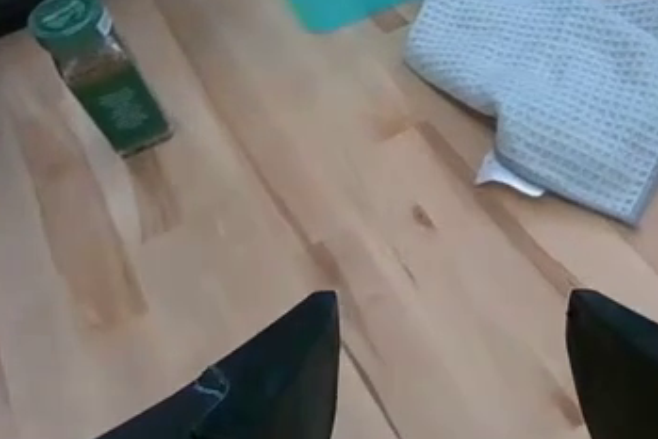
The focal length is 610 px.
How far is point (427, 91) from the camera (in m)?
0.454
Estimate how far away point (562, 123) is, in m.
0.389
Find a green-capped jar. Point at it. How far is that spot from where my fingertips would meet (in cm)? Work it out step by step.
Where the fingertips would meet: pixel (471, 323), depth ≈ 10.9 cm
Green-capped jar: pixel (70, 27), depth ≈ 36.0 cm
Forward = object depth − fingertip depth = 36.0 − 10.9 = 25.1 cm
Right of the fingertips ≈ -21.3 cm
Down from the fingertips ≈ -13.2 cm
Distance = √(forward² + right² + down²) = √(25.1² + (-21.3)² + (-13.2)²) = 35.5 cm
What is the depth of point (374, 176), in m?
0.414
